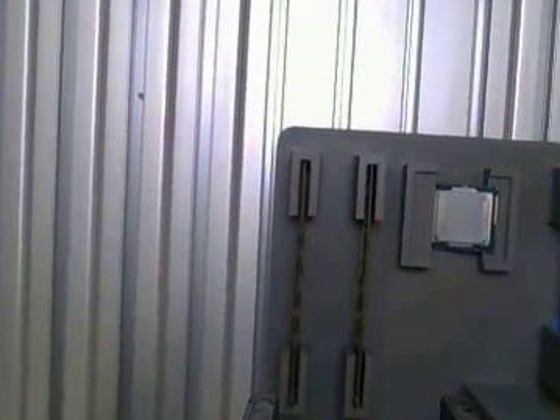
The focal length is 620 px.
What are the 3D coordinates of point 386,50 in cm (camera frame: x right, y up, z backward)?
(6.1, 9.1, -35.3)

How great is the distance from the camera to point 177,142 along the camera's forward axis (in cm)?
35.7

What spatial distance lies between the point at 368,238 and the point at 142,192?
13.2 cm

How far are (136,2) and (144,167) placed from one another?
9.4 centimetres

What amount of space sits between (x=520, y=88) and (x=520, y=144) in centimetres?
3.3

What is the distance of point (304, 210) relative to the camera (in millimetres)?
338

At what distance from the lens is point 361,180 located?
33.0cm

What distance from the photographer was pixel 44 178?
36.0 cm

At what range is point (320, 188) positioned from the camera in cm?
34.8

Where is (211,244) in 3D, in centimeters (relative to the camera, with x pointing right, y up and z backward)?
(-3.9, -2.0, -35.9)

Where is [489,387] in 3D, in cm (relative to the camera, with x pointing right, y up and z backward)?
(12.2, -10.4, -35.1)

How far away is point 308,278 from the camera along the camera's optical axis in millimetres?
352

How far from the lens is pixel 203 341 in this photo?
14.22 inches

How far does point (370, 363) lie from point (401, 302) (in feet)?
0.130

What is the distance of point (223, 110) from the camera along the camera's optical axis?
35.6cm

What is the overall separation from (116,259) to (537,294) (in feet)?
0.804

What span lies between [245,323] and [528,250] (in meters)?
0.169

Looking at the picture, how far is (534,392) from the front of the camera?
13.84 inches
